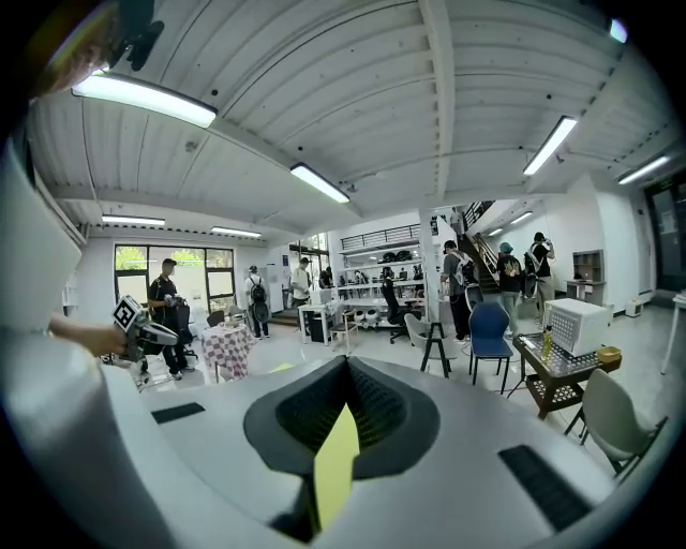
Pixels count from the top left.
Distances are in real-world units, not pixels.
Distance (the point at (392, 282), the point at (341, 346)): 1.90 m.
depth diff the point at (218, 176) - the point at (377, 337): -1.53 m.
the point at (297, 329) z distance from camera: 5.18 m.
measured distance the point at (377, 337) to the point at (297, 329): 2.72 m.
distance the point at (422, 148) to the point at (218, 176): 3.76 m.
